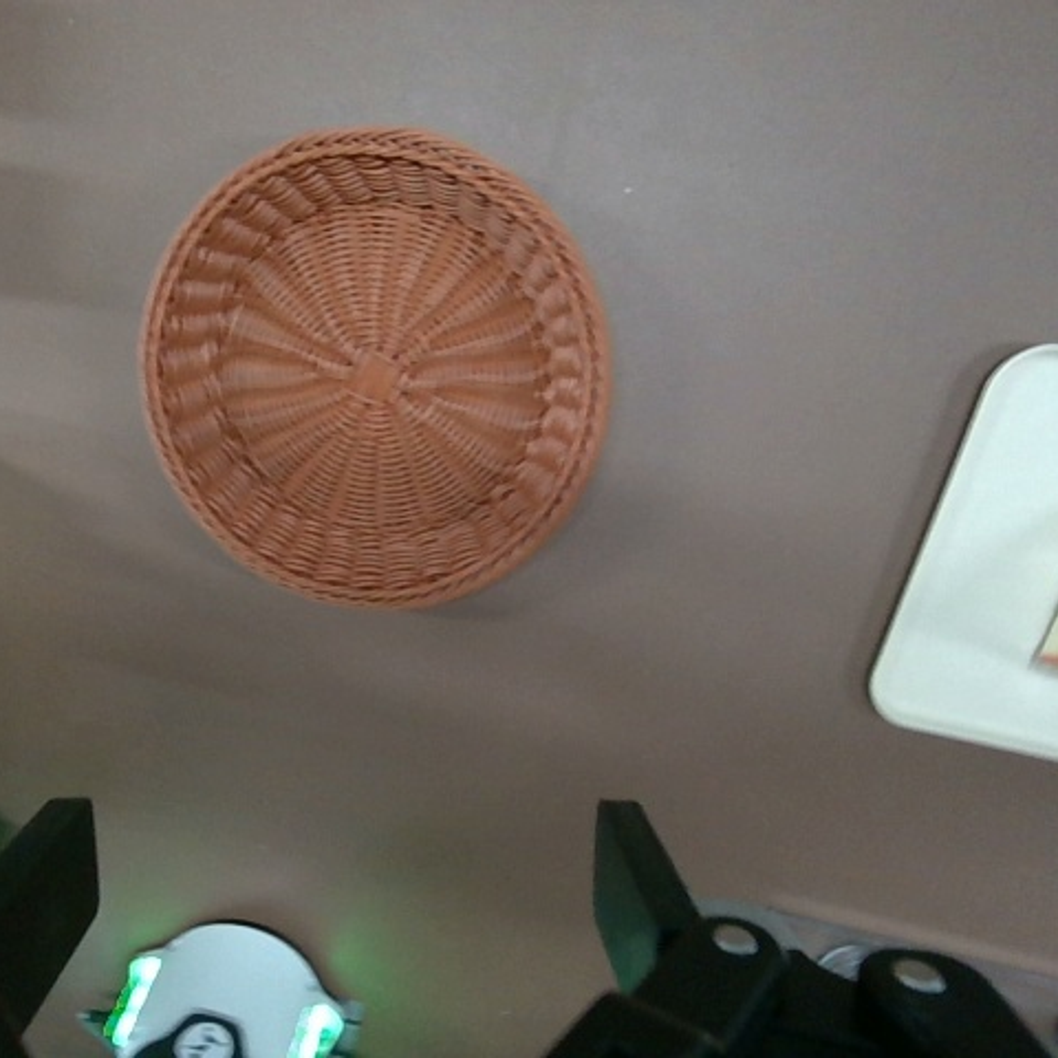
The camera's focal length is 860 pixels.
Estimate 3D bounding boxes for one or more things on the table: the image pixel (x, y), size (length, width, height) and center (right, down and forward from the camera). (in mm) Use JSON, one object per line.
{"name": "round wicker basket", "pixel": [375, 360], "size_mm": [282, 281, 58], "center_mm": [-100, -96, 543]}

